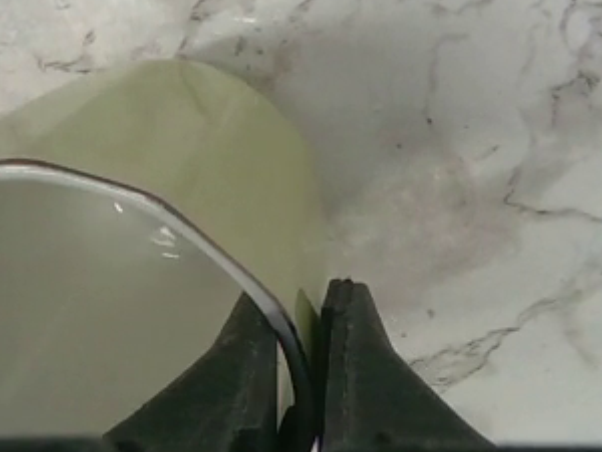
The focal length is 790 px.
farther from camera: pixel <498, 400> than pixel <203, 426>? Reply YES or NO.
YES
farther from camera: pixel <237, 223> than pixel <524, 27>? Reply YES or NO.
NO
Pixel <63, 79> from pixel <83, 5>, distance in millimetres?
23 millimetres
quick q: pixel <476, 252> under 500 millimetres from the cam? Reply YES or NO.
YES
How far into the scene is pixel <63, 79>, counting from the camera in millimetres?
232 millimetres
How far away does pixel <83, 5> sit from the point where this was shot in millimetres?
221 millimetres
